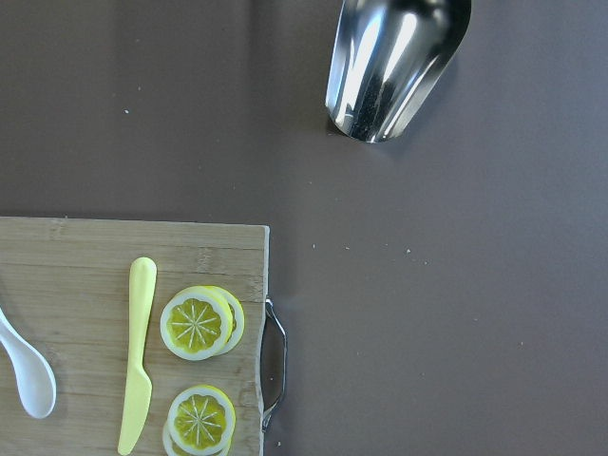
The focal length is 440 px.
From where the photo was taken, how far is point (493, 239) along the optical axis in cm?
37.0

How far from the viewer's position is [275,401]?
385 mm

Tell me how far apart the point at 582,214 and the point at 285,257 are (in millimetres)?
251

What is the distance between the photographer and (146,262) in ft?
1.211

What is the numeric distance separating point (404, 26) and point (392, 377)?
29.0 centimetres

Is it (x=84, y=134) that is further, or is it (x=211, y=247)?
(x=84, y=134)

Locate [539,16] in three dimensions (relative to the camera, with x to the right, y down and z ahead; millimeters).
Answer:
(194, -175, 364)

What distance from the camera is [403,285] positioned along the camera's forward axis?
37.6cm

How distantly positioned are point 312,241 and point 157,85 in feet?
0.643

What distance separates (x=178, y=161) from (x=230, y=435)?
23.9 cm

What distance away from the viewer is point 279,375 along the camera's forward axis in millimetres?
384

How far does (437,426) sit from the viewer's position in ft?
1.231

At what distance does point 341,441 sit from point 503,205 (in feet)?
0.805

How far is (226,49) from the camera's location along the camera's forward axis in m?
0.385

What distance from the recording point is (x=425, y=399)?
1.233 feet

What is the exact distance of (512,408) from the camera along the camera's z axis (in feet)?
1.215

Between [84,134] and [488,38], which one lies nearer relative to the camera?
[488,38]

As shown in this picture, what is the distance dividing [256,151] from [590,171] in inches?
11.02

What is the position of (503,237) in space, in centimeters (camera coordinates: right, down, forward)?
(16.7, 1.0, 36.9)

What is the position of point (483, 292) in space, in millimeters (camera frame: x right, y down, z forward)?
(150, 55, 371)
